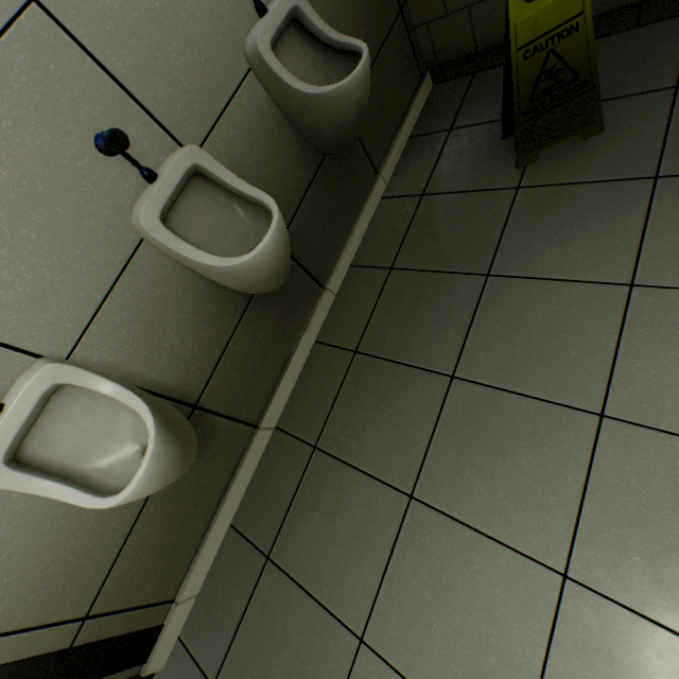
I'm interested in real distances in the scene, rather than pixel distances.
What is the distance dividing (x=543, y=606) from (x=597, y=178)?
1.63 m

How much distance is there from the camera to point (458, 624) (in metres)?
1.07

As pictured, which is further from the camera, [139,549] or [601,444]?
[139,549]

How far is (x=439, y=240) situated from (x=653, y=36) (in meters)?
1.37

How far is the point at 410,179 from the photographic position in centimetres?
205

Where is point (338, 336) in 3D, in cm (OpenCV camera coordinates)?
(0, -1, 181)

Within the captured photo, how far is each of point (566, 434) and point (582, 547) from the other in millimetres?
329

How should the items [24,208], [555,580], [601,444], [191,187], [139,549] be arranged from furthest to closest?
[139,549] → [191,187] → [601,444] → [555,580] → [24,208]

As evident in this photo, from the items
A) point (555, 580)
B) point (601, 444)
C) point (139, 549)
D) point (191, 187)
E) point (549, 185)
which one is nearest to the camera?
point (555, 580)

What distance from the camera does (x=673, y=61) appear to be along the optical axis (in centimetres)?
152

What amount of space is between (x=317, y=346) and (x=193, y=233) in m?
0.86

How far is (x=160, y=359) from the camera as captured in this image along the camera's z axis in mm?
1263

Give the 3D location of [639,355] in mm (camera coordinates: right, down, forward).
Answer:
(997, 55, 1130)

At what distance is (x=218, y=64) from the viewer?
1225 mm

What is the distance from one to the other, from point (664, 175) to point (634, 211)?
0.19 metres

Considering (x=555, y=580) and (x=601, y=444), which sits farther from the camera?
(x=601, y=444)

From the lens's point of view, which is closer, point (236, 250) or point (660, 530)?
point (660, 530)

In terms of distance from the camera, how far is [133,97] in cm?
105

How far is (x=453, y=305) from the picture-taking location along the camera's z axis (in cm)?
155

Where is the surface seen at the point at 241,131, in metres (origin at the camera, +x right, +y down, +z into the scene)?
(-0.39, -0.82, 1.34)

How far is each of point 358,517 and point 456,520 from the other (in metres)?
0.39

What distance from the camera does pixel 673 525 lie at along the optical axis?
933 millimetres

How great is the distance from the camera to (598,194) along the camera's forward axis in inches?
56.4
